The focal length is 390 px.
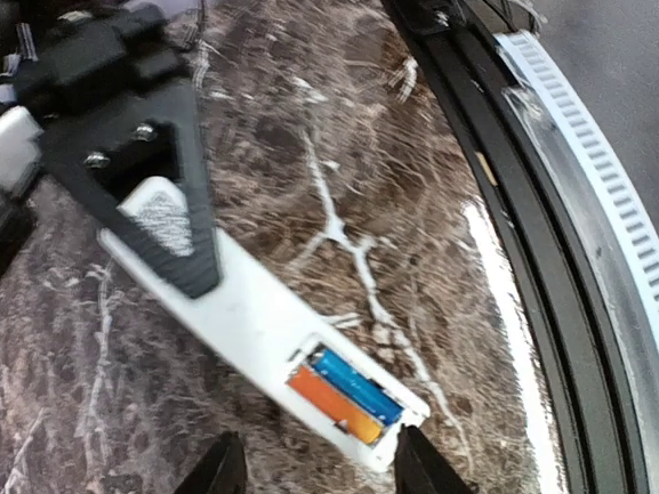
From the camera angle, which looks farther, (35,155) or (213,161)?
(213,161)

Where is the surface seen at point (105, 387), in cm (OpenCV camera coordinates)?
(-18.9, 12.1, 28.2)

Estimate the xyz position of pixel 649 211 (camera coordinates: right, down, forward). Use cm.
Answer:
(24.5, -2.5, 23.0)

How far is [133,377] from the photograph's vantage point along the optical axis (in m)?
0.280

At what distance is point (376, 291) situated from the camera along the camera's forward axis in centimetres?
26.4

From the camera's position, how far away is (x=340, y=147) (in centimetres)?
31.4

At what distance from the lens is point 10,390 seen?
30.4 cm

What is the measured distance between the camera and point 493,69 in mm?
310

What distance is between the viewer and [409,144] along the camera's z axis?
0.300m

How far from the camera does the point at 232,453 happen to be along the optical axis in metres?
0.086

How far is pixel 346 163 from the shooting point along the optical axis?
1.008ft

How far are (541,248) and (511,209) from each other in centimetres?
3.7

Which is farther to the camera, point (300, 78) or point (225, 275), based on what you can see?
point (300, 78)

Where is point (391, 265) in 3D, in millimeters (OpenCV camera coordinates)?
(42, 13, 268)

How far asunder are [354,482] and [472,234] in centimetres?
18.4

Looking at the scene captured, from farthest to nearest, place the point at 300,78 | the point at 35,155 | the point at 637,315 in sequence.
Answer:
the point at 300,78 → the point at 637,315 → the point at 35,155

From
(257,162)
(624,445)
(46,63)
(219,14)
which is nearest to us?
(46,63)

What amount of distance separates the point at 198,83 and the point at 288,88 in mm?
118

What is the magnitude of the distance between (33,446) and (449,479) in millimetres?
405

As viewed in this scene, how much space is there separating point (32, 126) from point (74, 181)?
0.045 m

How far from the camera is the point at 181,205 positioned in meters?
0.139

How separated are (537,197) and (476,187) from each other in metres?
0.049

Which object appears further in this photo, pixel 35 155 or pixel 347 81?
pixel 347 81
